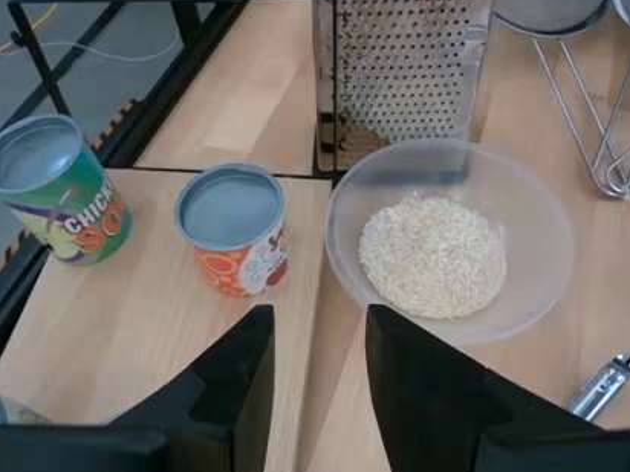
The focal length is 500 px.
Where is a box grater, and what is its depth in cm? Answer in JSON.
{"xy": [401, 26], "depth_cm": 30.5}
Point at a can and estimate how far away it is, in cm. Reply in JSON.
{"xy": [42, 170], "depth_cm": 30.6}
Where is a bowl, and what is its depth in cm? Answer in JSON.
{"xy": [445, 168], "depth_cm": 37.8}
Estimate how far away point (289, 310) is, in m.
0.31
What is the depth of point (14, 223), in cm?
164.7
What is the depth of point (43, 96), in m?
2.03
